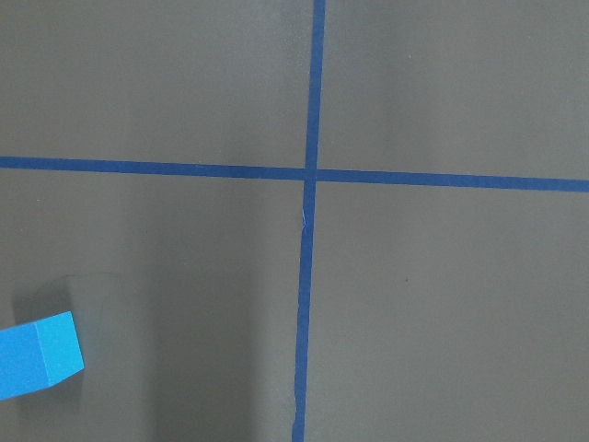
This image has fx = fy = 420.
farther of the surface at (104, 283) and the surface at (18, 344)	the surface at (104, 283)
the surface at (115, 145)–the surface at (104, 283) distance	0.12 meters
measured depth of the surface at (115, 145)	0.37 meters
